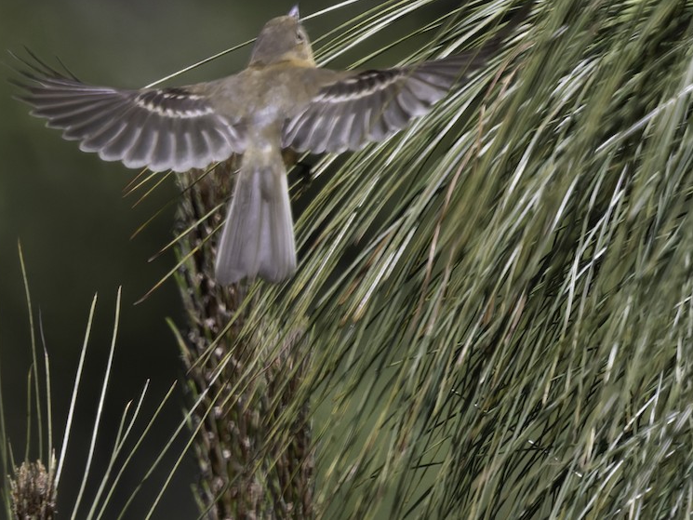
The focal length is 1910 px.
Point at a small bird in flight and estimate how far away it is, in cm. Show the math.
Position in the image: (246, 126)
Edge pixels: (33, 113), (481, 63)
Apparent size = √((481 − 33)² + (113 − 63)²) = 451 px
True size ≈ 24.0 cm
Depth = focal length × true size ÷ apparent size = 1910 × 24.0 ÷ 451 = 101.6 cm
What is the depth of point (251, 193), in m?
0.999
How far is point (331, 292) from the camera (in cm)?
80.8
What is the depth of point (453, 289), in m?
0.757
